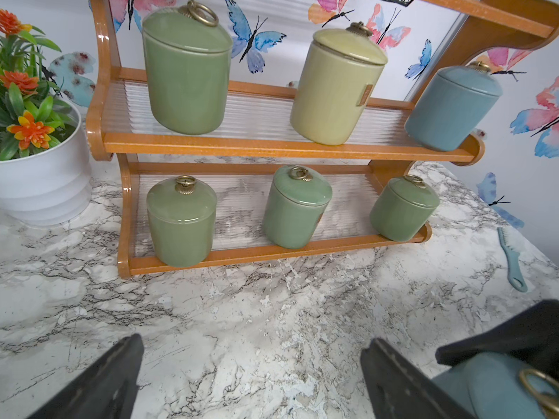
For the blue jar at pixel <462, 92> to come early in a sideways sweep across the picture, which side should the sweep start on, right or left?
right
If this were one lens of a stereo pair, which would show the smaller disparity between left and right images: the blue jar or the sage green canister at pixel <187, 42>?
the blue jar
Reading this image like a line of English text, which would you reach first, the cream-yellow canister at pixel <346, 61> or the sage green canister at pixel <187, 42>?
the sage green canister
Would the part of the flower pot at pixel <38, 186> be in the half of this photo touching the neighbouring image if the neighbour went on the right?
no
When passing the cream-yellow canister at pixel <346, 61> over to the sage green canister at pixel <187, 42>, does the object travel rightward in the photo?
no
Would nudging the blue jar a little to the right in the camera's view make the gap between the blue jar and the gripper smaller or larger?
larger
